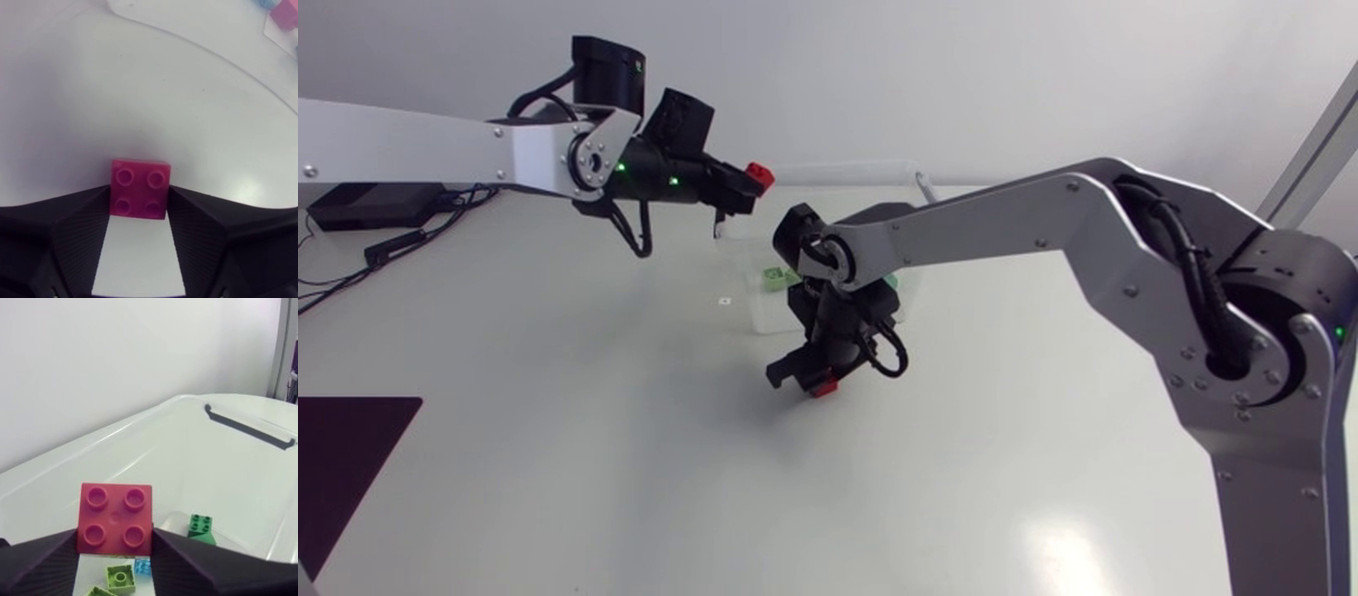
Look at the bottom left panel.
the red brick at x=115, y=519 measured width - 3.0 cm
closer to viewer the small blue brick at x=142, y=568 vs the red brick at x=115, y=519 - the red brick
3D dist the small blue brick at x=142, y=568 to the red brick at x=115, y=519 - 22.2 cm
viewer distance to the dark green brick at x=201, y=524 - 33.5 cm
